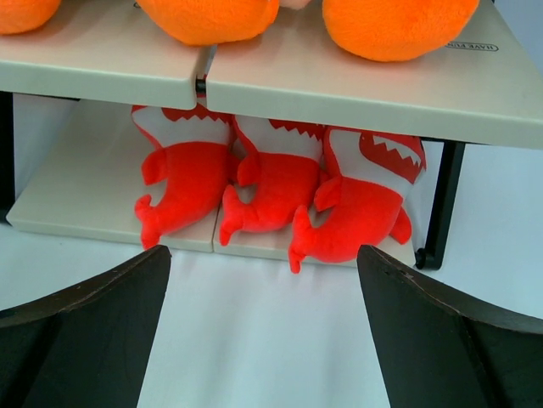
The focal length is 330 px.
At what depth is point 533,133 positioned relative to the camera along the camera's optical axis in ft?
0.674

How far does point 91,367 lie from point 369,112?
188 millimetres

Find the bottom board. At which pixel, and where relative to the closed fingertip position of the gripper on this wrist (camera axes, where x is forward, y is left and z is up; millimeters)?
[76, 187], offset (243, 228, 43)

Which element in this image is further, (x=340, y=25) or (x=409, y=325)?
(x=340, y=25)

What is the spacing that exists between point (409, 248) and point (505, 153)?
29.6 cm

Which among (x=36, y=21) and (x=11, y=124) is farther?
(x=11, y=124)

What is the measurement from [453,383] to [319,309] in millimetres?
294

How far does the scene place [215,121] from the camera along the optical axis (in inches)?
14.16

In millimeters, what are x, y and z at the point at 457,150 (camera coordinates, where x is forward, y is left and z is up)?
(354, -200, 61)

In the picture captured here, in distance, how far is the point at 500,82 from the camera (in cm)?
22.1

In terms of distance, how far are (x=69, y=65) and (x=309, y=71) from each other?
0.477 ft

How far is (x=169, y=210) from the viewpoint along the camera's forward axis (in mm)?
335

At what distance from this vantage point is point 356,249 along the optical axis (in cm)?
33.7

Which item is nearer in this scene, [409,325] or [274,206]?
[409,325]

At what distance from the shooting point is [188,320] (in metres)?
0.342

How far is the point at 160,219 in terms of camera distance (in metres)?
0.331

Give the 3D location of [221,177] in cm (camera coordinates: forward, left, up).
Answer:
(36.3, 5.4, 3.2)

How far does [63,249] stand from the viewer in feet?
1.226
